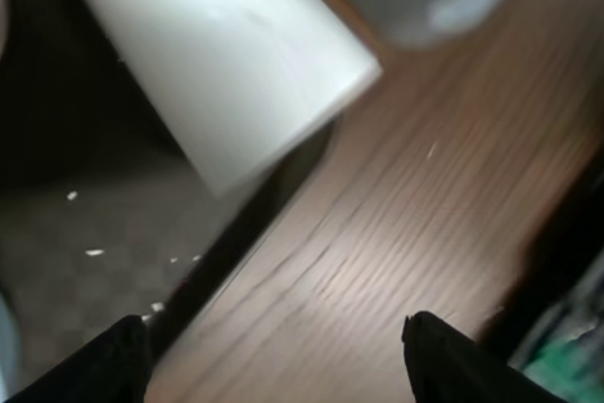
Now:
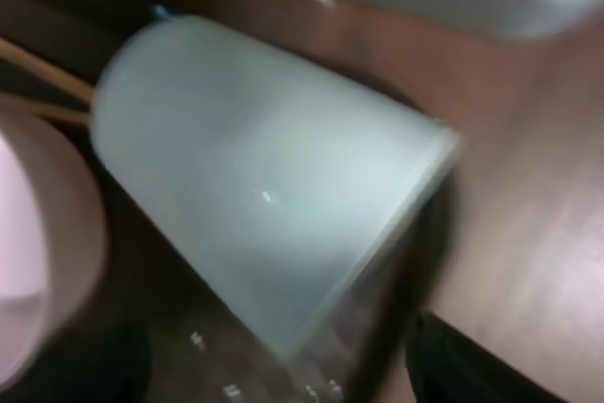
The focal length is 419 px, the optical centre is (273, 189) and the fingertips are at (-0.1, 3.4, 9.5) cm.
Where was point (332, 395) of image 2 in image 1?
[189, 263]
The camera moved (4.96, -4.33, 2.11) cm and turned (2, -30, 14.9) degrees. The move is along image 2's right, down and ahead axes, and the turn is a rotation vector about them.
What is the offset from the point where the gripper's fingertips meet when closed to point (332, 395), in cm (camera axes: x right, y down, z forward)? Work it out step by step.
Match in image 1: (189, 263)
Lens distortion: small
Without the rotation = (189, 263) rotated by (-2, 30, -14.9) degrees = (438, 272)
Parallax in y = 272 - 395 = -123 px
Pixels from centre = 272 - 189 = 83 px
Depth = (focal length * move down - pixels from centre * move ahead) / parallax = (419 * (-4.33) - 83 * 2.11) / (-123) = (-1814.27 - 175.13) / (-123) = -1989.4 / (-123) = 16.2 cm
Right of the camera = (x - centre x) * depth / focal length = (332 - 273) * 16.2 / 419 = 2.3 cm
Down from the camera = (y - centre y) * depth / focal length = (395 - 189) * 16.2 / 419 = 8.0 cm
From the fingertips = (right, down, depth) - fingertips = (2.3, 8.0, 16.2) - (-0.1, 3.4, 9.5) = (2.4, 4.6, 6.7) cm
Would the fingertips close on that exact spot? no
